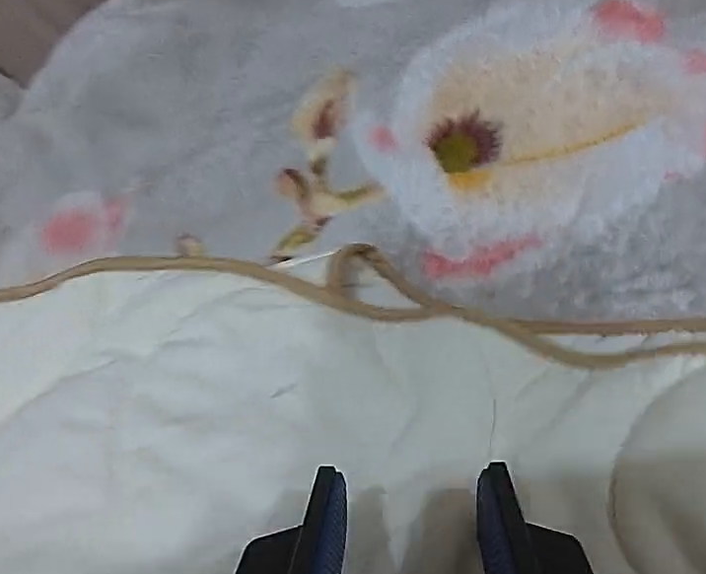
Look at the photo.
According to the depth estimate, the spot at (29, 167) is 47.1 cm from the camera.
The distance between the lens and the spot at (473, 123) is 27.3 cm.
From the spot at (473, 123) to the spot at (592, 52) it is 6.6 cm.
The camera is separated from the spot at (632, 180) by 22.4 cm.
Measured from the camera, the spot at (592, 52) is 25.4 cm away.
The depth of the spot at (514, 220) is 24.3 cm.
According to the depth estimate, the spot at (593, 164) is 23.6 cm from the camera.
